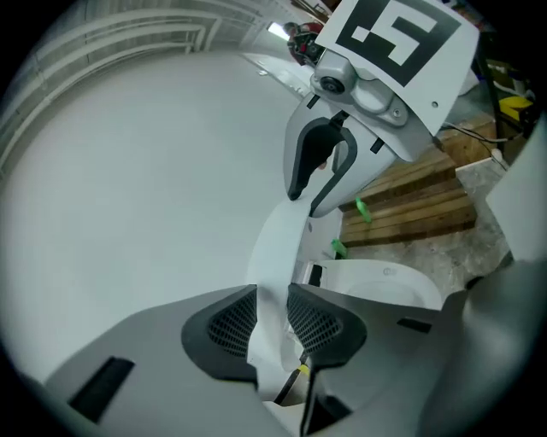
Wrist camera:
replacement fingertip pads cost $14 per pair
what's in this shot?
A fisheye wrist view of two grippers, one with a black and white square marker, at a white strip of material, with a big white surface on the left and wooden boards on the right.

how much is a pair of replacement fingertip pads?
A pair costs $14.

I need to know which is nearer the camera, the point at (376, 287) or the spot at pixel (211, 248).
The point at (376, 287)

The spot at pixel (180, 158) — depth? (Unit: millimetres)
521 millimetres

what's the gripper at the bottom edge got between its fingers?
a white strip of material

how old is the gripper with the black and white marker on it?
Can't tell its age from the photo.

